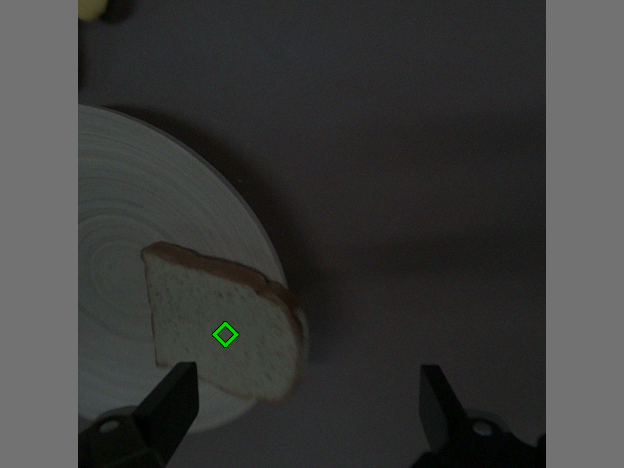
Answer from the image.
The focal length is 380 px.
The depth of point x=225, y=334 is 28.8 centimeters.
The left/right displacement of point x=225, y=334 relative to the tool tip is 7.3 centimeters left.
